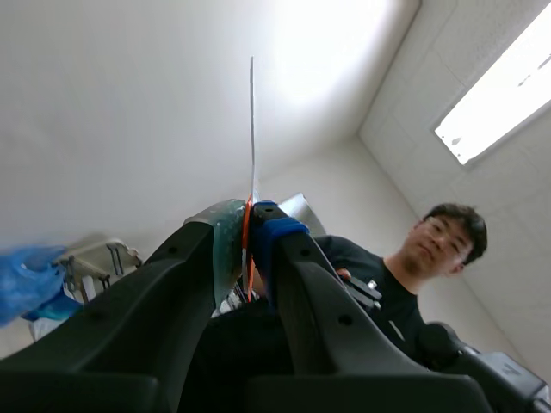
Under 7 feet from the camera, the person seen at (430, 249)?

yes

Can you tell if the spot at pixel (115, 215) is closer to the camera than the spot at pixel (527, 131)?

no

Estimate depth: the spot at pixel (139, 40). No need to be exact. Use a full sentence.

The camera sees the spot at pixel (139, 40) at a depth of 3 feet.

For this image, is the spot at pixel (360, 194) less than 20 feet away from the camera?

yes

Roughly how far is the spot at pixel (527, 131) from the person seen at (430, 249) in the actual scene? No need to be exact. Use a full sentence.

A string stretched from the spot at pixel (527, 131) to the person seen at (430, 249) would measure 3 feet.

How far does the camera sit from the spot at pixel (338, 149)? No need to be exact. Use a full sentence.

Along the camera's viewing axis, the spot at pixel (338, 149) is 9 feet out.

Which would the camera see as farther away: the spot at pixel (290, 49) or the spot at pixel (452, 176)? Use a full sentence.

Between the spot at pixel (290, 49) and the spot at pixel (452, 176), the one lying at greater depth is the spot at pixel (452, 176).

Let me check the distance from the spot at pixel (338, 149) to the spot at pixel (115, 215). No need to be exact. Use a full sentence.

The actual distance between the spot at pixel (338, 149) and the spot at pixel (115, 215) is close to 6 feet.

